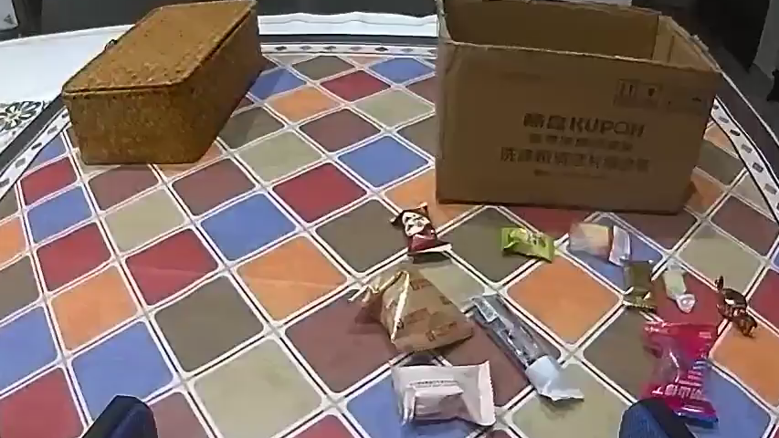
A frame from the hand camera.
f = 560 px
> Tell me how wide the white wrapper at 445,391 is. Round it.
3 centimetres
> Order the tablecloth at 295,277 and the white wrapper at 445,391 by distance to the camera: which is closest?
The white wrapper
